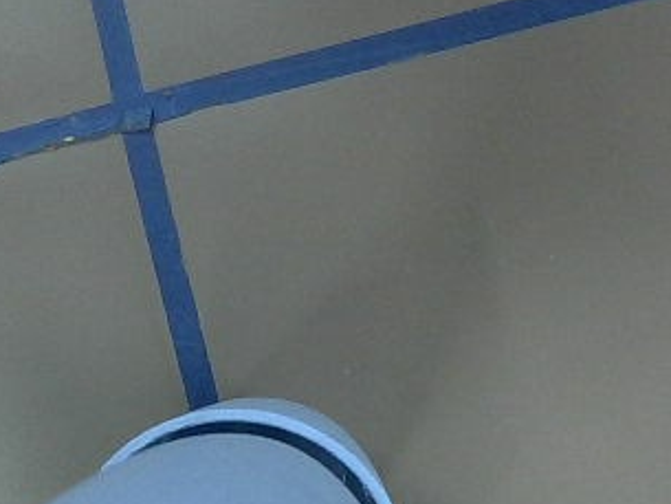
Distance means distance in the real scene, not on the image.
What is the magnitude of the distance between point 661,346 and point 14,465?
20.9 cm

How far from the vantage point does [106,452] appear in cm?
32.3

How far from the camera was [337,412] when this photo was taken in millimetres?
321

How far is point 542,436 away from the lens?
31.9cm

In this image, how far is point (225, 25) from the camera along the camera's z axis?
0.325 meters

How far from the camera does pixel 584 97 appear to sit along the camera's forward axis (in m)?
0.321

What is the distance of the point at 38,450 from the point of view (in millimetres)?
324

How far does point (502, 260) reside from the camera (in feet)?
1.053

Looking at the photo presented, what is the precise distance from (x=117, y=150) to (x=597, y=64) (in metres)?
0.151

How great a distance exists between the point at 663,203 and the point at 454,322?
0.074 m

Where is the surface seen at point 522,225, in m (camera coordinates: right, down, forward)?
(0.058, -0.008, 0.321)

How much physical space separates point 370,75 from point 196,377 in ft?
0.357

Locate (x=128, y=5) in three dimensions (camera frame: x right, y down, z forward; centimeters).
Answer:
(-6.4, -7.6, 32.6)

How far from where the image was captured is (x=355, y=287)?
322 millimetres

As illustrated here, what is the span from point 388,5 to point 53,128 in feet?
0.364

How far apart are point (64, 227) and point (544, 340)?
0.508 ft

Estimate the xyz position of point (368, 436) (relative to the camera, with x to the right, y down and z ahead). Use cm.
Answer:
(1.0, 5.9, 32.0)

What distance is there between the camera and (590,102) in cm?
32.1
